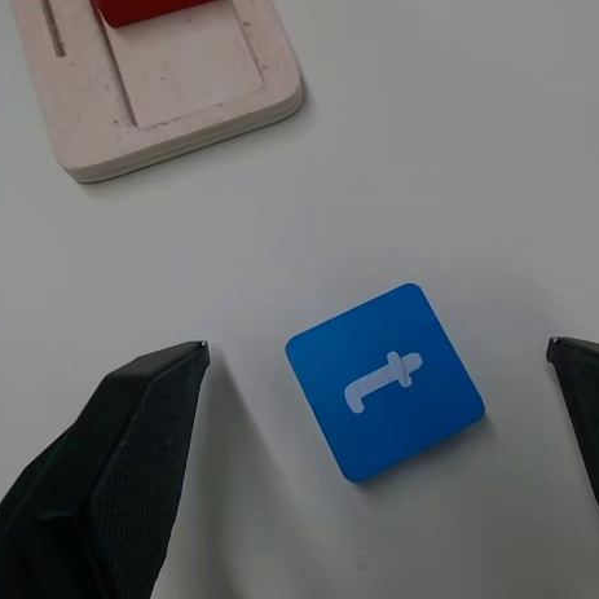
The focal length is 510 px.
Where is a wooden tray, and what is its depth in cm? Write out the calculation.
Position in the image: (139, 95)
Opposite edges: (39, 94), (281, 26)
Apparent size = sqrt((281 - 39)^2 + (94 - 26)^2) = 251 px
True size ≈ 6.2 cm
Distance = focal length * true size / apparent size = 510 * 6.2 / 251 = 12.6 cm
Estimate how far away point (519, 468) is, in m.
0.103
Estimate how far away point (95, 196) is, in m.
0.123
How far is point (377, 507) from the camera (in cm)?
10.3
